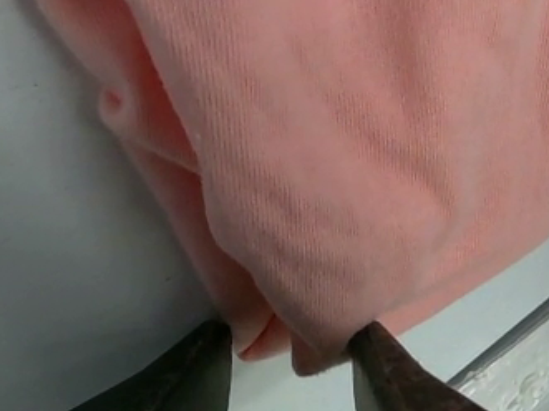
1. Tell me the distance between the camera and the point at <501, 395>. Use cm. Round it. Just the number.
27
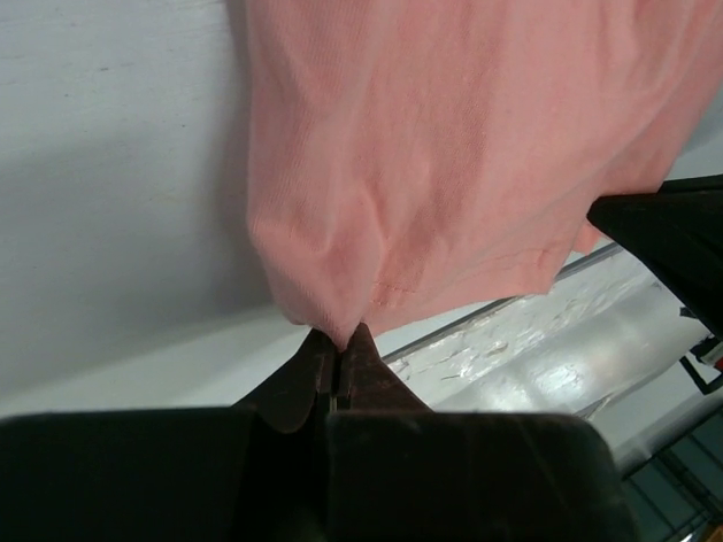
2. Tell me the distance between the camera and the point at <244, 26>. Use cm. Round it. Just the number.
8
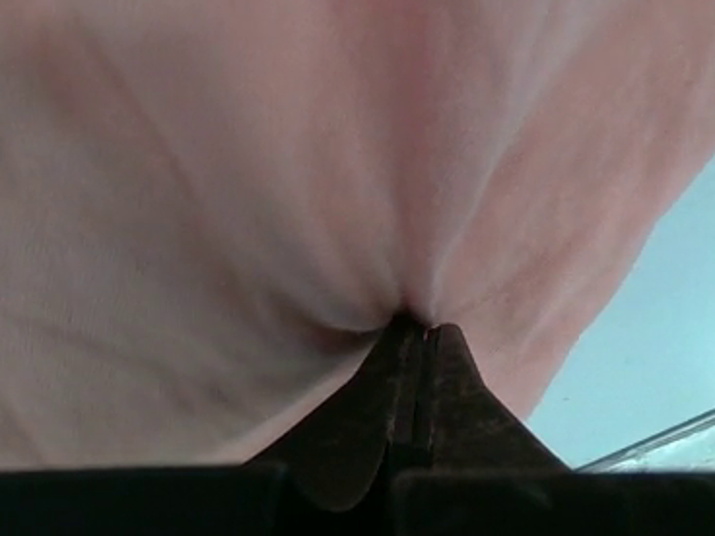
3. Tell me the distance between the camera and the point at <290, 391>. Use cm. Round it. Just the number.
15
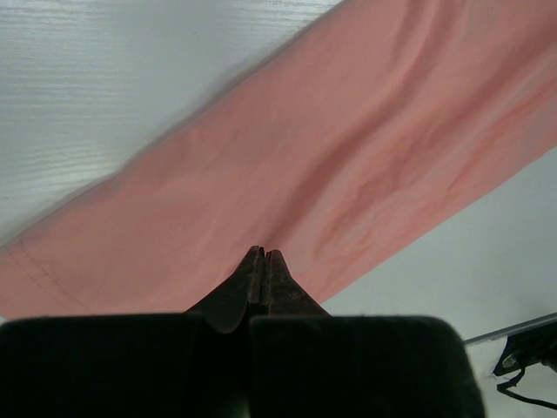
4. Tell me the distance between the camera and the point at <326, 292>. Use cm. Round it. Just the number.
29
